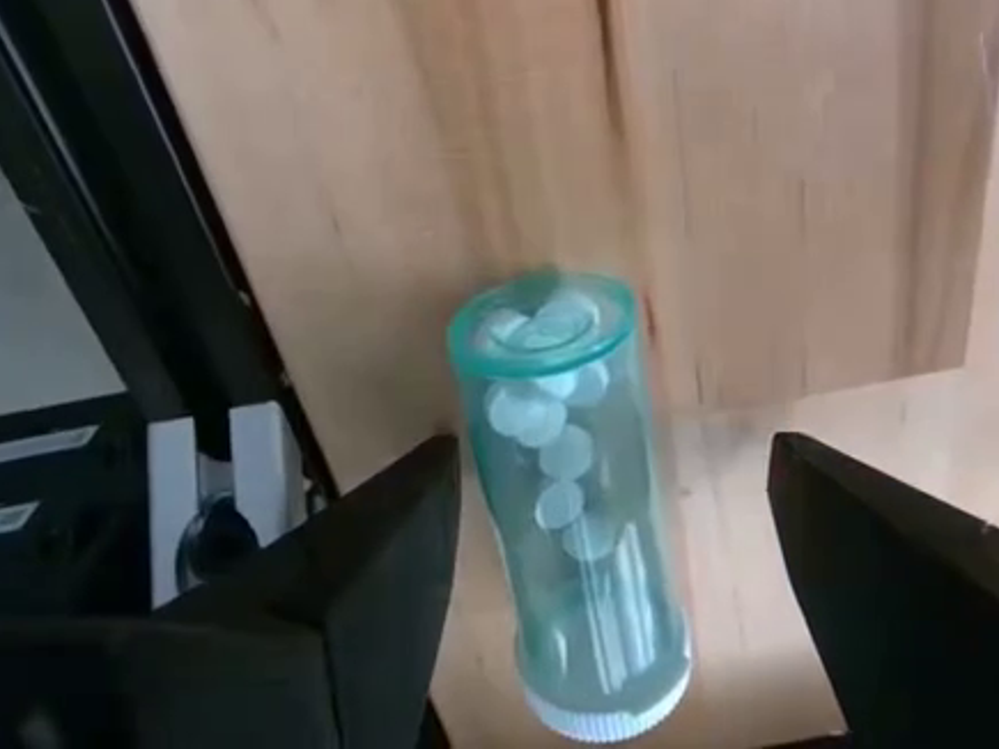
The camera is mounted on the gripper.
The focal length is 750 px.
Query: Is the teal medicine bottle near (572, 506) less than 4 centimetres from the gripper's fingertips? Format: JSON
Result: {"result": true}
